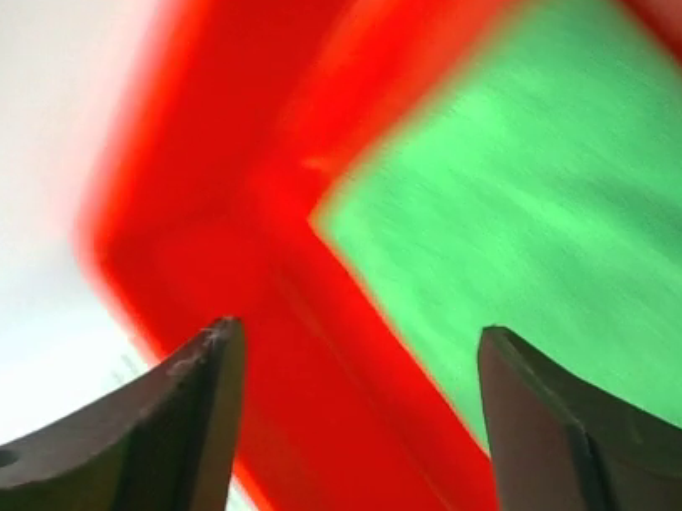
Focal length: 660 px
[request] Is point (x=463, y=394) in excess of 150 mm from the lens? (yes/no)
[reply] yes
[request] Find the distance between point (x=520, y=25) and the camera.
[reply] 207 mm
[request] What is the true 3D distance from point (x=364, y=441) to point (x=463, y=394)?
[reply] 64 mm
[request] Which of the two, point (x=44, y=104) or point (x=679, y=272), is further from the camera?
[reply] point (x=44, y=104)
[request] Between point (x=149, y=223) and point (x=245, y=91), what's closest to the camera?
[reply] point (x=245, y=91)
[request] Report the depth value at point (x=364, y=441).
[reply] 316 mm
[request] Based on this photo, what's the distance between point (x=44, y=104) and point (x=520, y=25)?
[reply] 175 mm
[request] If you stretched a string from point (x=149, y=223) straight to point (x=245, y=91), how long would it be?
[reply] 85 mm
